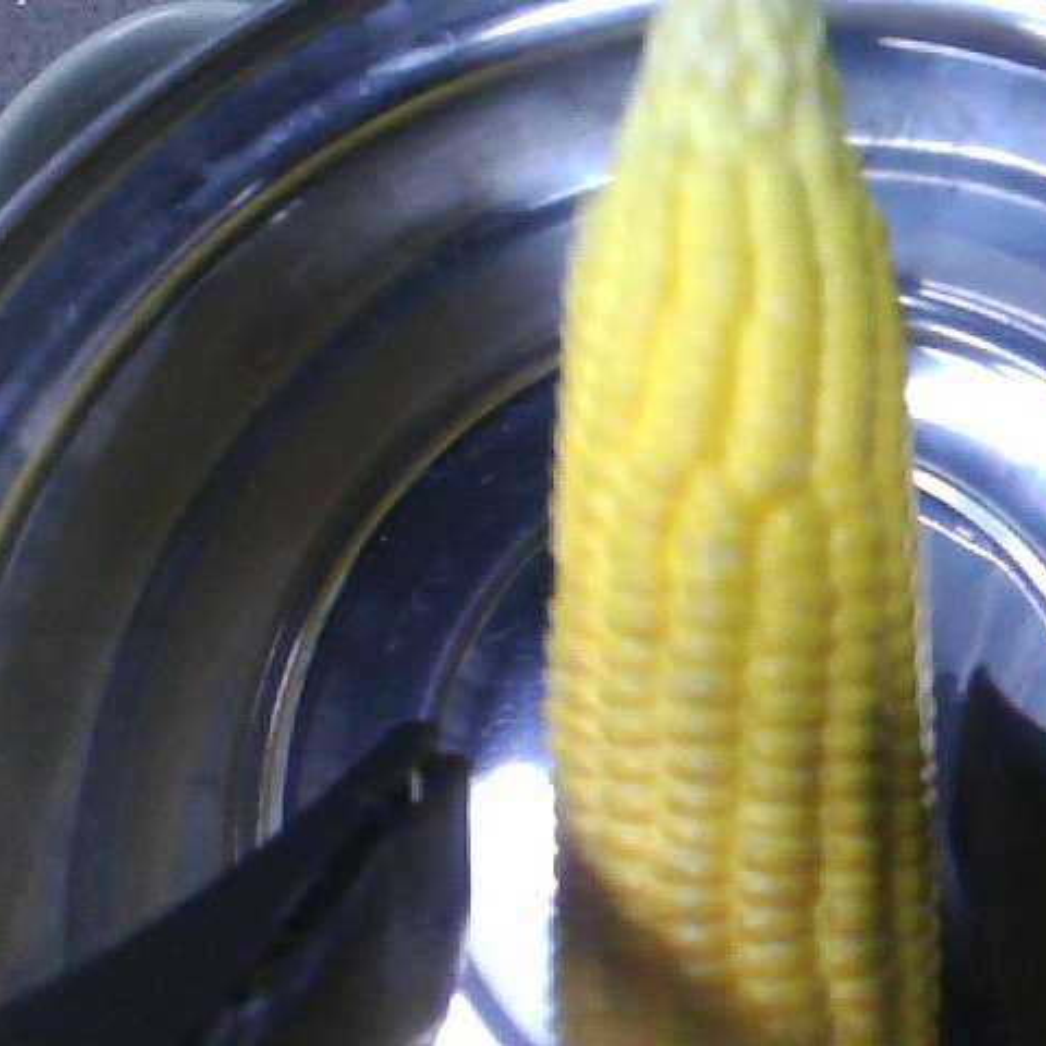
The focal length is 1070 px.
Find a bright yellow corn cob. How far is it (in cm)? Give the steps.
Location: (742, 739)
Endpoints: (554, 529), (911, 519)
Span in the image = √((911 - 554)² + (529 - 519)²) = 357 px
Physical span ≈ 3.7 cm
Depth = focal length × physical span / span in the image = 1070 × 3.7 / 357 = 11.1 cm
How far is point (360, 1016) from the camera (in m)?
0.086
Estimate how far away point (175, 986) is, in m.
0.069
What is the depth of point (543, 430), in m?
0.204
